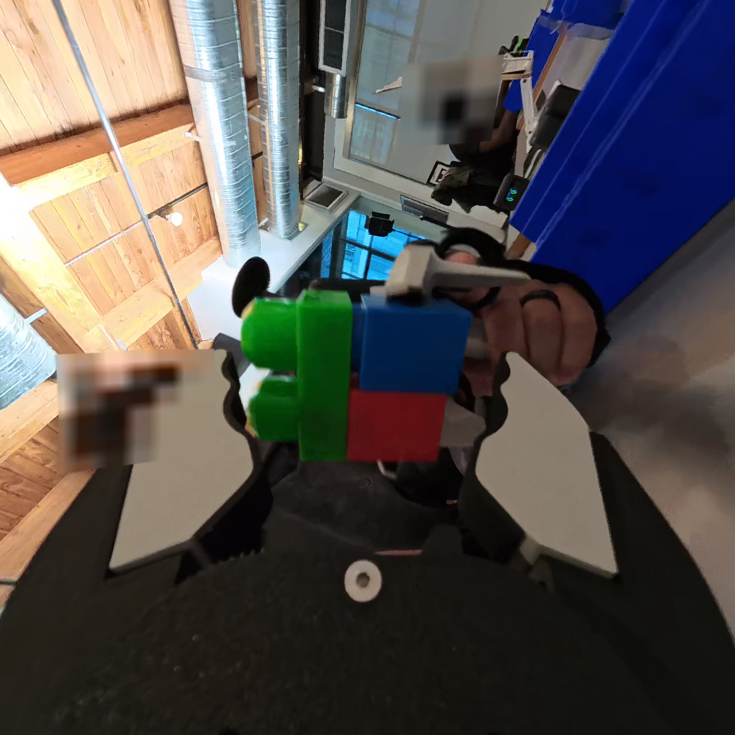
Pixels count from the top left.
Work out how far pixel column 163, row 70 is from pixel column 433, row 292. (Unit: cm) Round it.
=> roughly 369 centimetres
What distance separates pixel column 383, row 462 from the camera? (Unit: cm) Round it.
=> Pixel column 383, row 462 sits about 13 centimetres away.
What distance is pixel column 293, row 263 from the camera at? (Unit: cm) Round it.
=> 371 centimetres, roughly.
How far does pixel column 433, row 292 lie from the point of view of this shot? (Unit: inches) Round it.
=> The camera is 7 inches from pixel column 433, row 292.
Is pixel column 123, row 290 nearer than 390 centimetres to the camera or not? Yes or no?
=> Yes
